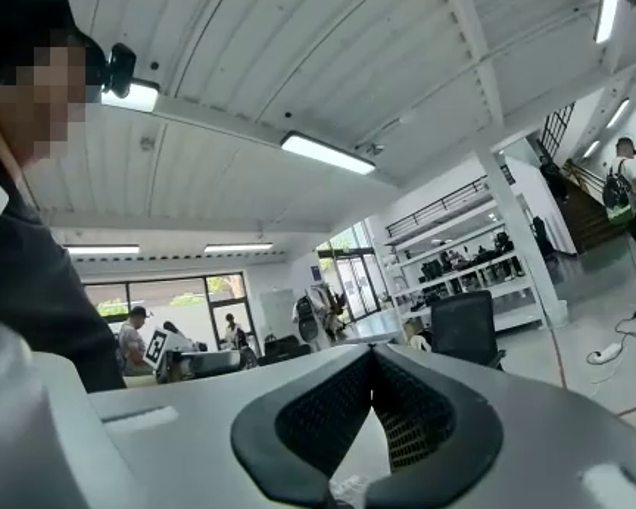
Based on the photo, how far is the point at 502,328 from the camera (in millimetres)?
2089

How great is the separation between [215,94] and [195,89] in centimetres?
16.9

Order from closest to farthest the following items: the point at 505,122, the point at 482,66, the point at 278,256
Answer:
the point at 482,66 → the point at 505,122 → the point at 278,256

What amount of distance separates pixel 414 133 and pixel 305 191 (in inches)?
71.00

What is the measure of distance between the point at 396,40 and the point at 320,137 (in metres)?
1.245

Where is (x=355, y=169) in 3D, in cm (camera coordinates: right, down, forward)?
(40.4, -96.8, 239.7)

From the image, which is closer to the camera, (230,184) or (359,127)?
(359,127)

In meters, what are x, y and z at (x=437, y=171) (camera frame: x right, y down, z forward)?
(1.888, -1.349, 3.052)

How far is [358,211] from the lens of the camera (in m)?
4.333

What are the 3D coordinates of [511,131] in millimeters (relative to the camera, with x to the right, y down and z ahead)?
(2694, -1784, 2112)

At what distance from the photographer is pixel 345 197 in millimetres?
3847

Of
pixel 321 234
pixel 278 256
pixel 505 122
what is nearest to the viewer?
pixel 505 122

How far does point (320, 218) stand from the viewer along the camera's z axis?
4.509 m

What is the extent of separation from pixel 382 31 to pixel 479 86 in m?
1.428

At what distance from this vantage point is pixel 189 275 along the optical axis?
4922 millimetres

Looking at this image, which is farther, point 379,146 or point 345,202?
point 345,202

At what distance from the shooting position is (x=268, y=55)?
127.8 centimetres

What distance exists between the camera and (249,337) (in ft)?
17.298

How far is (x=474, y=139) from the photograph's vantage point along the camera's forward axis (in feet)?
8.265

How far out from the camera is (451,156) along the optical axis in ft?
9.291

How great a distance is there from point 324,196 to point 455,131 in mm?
2285

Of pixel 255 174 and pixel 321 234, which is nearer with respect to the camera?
pixel 255 174

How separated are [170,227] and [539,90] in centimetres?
551.7
